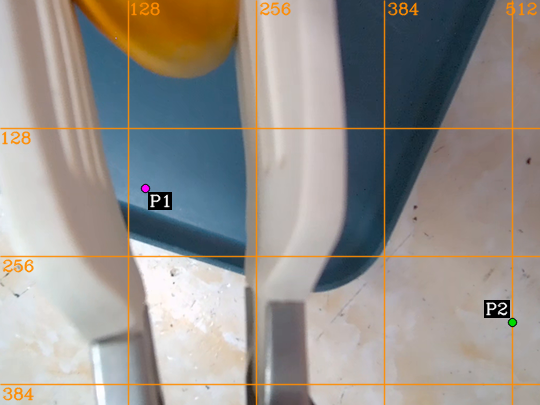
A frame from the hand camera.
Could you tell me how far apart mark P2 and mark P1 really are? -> In the real scene, mark P2 and mark P1 are separated by 7.7 in, point to point.
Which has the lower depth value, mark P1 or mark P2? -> Comparing mark P1 with mark P2, the nearer to the camera is mark P1.
